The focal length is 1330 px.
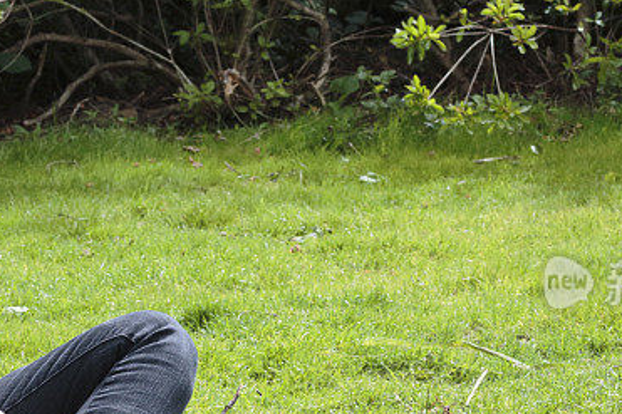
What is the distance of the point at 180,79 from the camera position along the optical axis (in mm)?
8725

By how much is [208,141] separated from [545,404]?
171 inches

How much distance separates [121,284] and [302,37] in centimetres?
409

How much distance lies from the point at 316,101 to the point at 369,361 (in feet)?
13.6

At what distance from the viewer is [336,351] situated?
4513 millimetres

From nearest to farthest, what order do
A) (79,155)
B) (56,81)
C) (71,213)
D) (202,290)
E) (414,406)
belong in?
(414,406) < (202,290) < (71,213) < (79,155) < (56,81)

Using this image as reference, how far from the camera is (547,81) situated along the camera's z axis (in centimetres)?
849

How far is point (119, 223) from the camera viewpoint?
6.30m

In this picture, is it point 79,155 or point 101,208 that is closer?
point 101,208

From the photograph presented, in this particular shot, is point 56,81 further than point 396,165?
Yes

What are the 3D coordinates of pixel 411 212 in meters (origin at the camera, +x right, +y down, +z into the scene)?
(0.47, 0.03, 6.32)

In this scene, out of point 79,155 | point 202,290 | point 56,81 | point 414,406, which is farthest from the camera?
point 56,81

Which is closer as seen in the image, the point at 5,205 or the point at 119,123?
the point at 5,205

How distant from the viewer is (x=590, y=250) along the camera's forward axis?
5.46m

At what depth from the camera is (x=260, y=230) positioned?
6187 millimetres

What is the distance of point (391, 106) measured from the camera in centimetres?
800

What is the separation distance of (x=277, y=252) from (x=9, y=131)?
11.0ft

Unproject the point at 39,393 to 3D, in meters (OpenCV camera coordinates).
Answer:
(-0.65, 0.45, 3.15)

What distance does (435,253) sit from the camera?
5.70m

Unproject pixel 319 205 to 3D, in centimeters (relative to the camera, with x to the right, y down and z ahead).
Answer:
(4, -1, 659)

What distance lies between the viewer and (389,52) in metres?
9.06

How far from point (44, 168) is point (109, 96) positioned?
1745mm

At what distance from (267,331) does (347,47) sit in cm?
461
